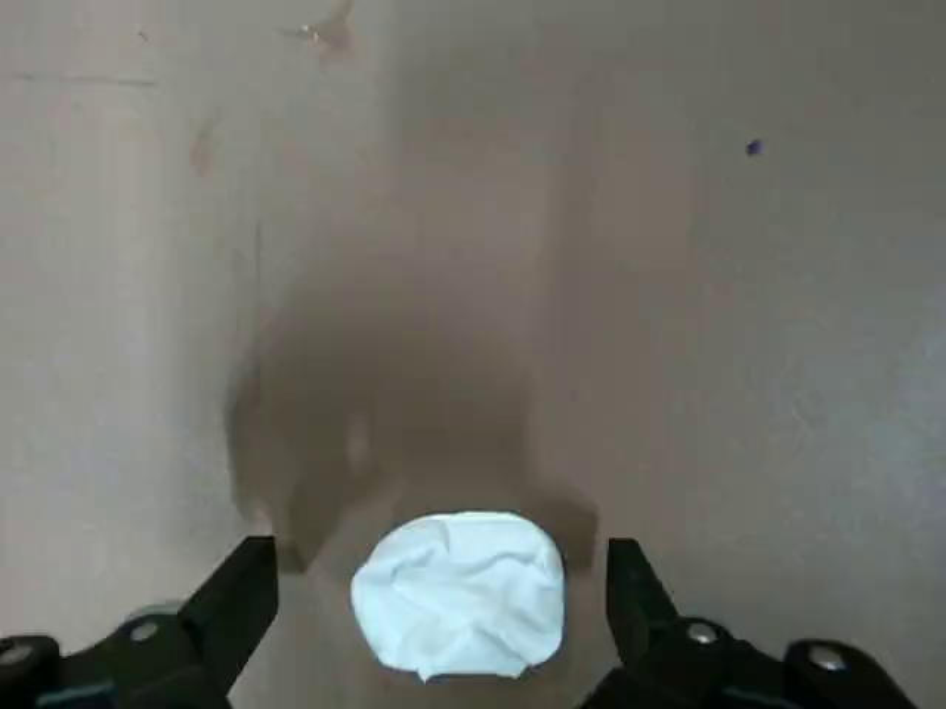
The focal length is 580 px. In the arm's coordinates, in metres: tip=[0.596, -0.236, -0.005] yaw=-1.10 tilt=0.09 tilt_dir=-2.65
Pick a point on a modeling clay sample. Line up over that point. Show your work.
Modeling clay sample: at (460, 590)
Spot straight below the gripper: (445, 548)
Offset right in the image ≈ 0.005 m
Offset up in the image ≈ 0.002 m
Image right, in the arm's axes = (cos(yaw), sin(yaw)) = (cos(-1.10), sin(-1.10)) = (0.454, -0.891)
Image up, in the arm's axes = (-sin(yaw), cos(yaw)) = (0.891, 0.454)
Move = offset right × image right + offset up × image up = 0.005 × (0.454, -0.891) + 0.002 × (0.891, 0.454) = (0.004, -0.004) m
New position = tip + move = (0.596, -0.236) + (0.004, -0.004) = (0.600, -0.240) m
Distance to move = √(0.004² + (-0.004)²) = 0.006 m
Lined up already (within 0.02 m)? 0.006 < 0.02, so yes
